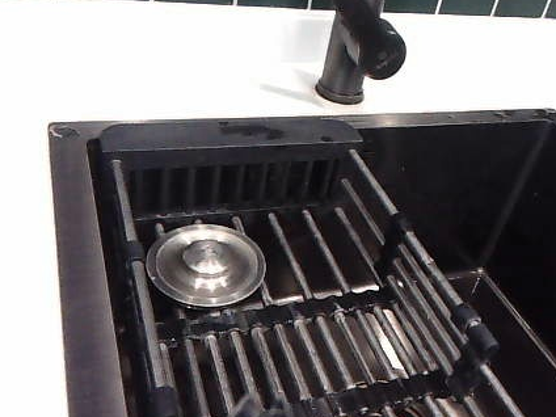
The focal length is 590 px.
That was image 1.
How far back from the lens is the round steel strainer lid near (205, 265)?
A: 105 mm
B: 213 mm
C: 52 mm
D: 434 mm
D
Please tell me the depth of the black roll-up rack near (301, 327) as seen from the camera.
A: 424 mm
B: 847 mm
A
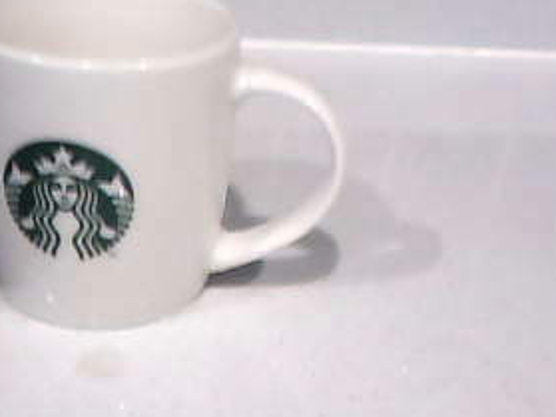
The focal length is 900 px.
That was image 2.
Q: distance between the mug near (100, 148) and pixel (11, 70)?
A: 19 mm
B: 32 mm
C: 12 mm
B
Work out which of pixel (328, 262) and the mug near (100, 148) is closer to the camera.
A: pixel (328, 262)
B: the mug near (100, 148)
B
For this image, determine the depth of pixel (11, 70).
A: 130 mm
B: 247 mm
B
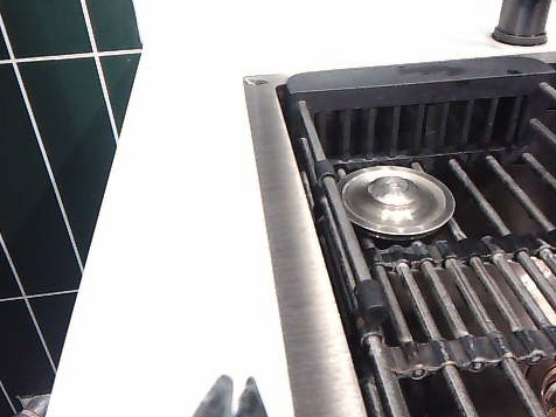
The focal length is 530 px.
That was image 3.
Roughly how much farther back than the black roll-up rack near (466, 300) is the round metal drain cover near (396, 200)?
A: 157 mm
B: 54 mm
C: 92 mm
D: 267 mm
B
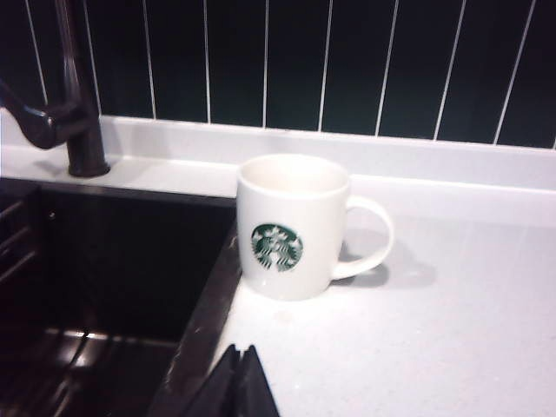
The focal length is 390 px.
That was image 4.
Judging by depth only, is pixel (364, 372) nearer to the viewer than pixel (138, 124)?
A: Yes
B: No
A
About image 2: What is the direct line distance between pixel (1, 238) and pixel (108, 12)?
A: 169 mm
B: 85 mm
B
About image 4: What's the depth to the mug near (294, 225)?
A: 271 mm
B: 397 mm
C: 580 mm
A
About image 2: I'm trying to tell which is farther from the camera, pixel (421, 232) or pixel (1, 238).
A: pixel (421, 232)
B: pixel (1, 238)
A
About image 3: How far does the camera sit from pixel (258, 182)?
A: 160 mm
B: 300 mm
B
